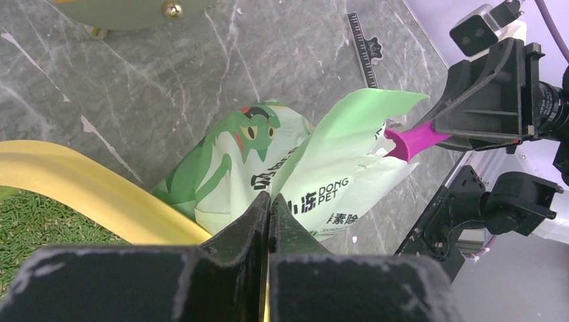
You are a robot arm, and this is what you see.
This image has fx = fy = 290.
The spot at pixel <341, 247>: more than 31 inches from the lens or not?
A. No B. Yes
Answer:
A
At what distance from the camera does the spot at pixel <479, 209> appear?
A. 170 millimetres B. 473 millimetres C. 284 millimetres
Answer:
B
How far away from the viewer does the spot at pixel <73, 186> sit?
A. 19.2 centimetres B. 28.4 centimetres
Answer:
A
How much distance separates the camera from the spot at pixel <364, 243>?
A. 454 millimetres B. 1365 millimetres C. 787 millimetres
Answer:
A
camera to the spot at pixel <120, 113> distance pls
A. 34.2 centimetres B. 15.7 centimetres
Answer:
A
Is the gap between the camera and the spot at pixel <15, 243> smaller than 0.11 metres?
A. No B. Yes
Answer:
A
